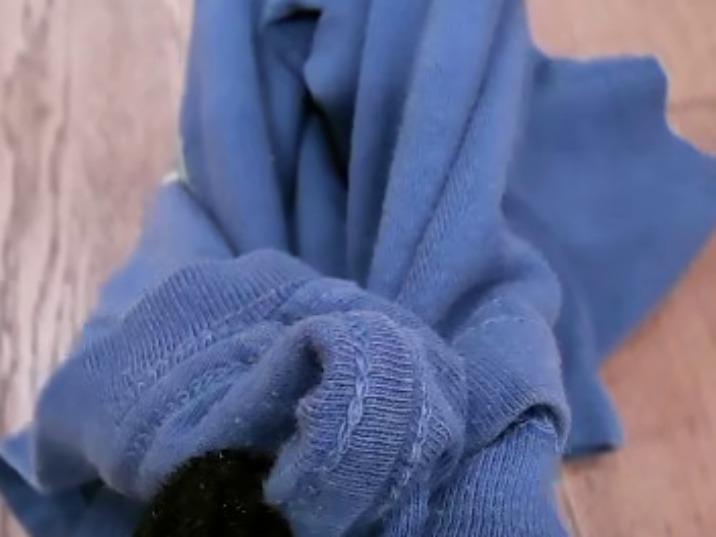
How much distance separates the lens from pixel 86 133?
0.33m

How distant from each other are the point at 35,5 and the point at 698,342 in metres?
0.36

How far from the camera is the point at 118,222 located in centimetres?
31.4

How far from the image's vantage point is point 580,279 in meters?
0.33

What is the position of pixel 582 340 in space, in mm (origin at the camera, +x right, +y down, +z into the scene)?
(101, 32, 312)

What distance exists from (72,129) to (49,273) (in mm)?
73

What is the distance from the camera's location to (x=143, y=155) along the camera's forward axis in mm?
329

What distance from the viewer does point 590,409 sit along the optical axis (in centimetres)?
30.1

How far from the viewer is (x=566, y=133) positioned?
35.2 centimetres

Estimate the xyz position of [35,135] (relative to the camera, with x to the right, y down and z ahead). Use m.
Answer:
(-0.147, -0.061, 0.325)

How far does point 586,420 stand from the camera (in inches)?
11.77

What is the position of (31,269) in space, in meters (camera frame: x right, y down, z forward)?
(-0.137, 0.000, 0.301)

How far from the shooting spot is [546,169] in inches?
13.62

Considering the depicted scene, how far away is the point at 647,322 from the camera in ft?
1.08
